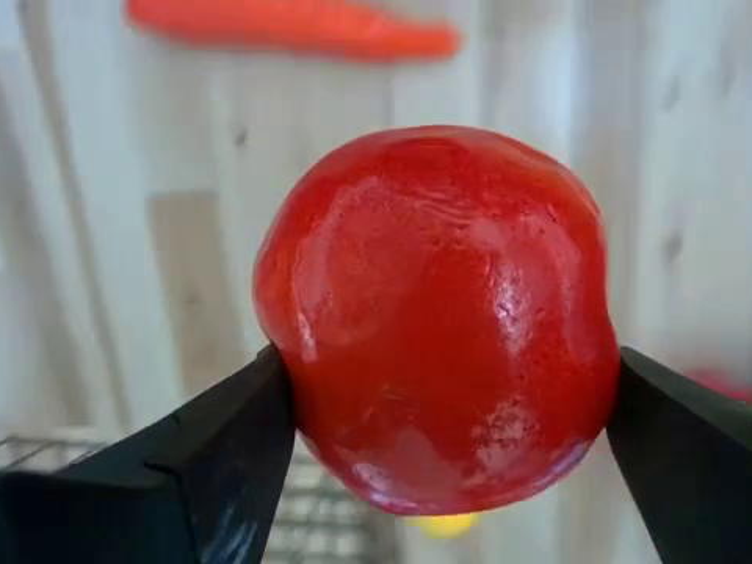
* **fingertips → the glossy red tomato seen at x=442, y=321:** 3.1 centimeters
